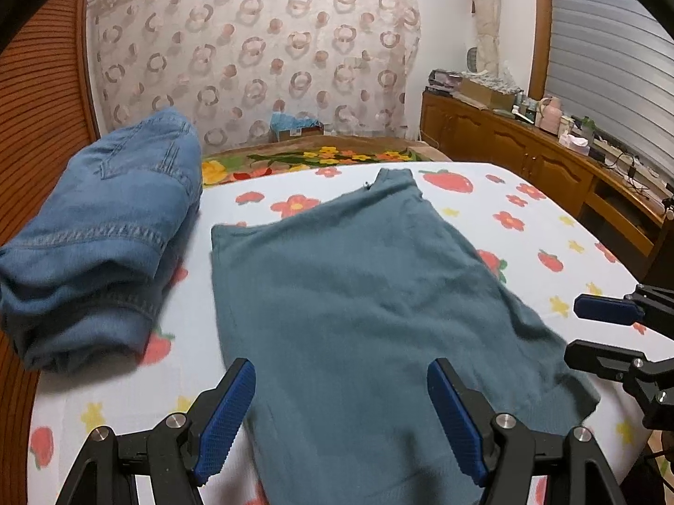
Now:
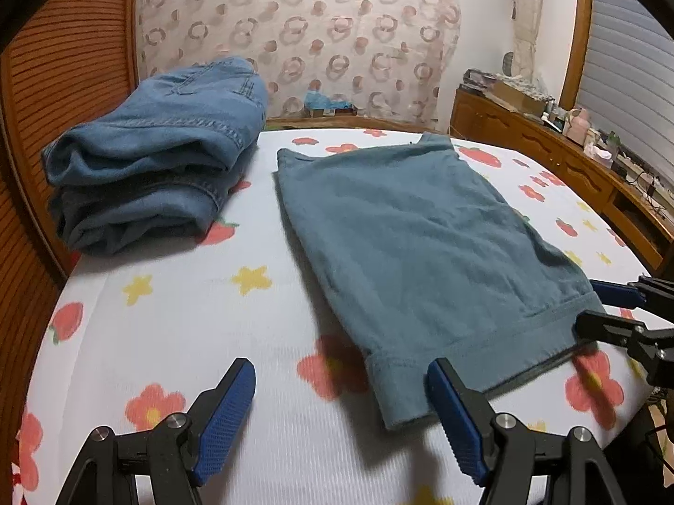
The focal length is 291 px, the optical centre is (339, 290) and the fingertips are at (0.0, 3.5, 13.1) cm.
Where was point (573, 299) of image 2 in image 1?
[555, 387]
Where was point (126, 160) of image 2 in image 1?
[48, 288]
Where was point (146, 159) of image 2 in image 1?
[64, 287]
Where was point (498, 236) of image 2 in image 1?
[466, 312]
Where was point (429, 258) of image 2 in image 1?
[377, 371]
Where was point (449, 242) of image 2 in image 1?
[403, 340]
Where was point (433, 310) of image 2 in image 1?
[377, 446]
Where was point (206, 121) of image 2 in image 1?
[117, 227]
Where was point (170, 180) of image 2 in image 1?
[96, 300]
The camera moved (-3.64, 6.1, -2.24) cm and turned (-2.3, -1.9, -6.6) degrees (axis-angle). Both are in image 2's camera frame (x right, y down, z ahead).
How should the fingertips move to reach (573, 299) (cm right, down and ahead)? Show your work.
Match in image 1: (555, 387)
Lens distortion: too large to triangulate
Depth by eye ≈ 15.5 cm
Right of the camera ≈ 16.5 cm
Down from the camera ≈ 0.6 cm
From the fingertips = (right, down, depth) − fingertips = (16.5, 0.6, 15.5) − (0.0, 3.5, 13.1) = (16.5, -2.9, 2.4) cm
Between the fingers? no
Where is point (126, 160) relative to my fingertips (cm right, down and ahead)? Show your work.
Match in image 1: (48, 288)
Lens distortion: too large to triangulate
Depth by eye ≈ 14.1 cm
Right of the camera ≈ -14.3 cm
Down from the camera ≈ -8.8 cm
From the fingertips = (right, down, depth) − fingertips = (-14.3, -8.8, 14.1) − (0.0, 3.5, 13.1) = (-14.3, -12.3, 1.0) cm
Between the fingers? no
